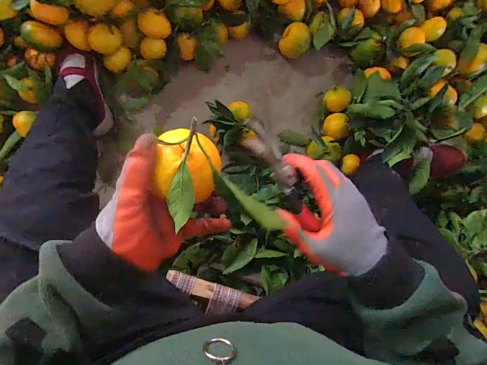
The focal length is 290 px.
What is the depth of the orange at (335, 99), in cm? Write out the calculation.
Endpoints: (322, 99), (351, 99)
Real span: about 7.2 cm
Span in the image = 351 - 322 = 29 px
Distance from the camera = focal length * real span / span in the image = 290 * 7.2 / 29 = 72.0 cm
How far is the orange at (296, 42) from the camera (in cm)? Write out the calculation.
Endpoints: (294, 22), (294, 59)
Real span: about 9.1 cm
Span in the image = 59 - 22 = 37 px
Distance from the camera = focal length * real span / span in the image = 290 * 9.1 / 37 = 71.3 cm
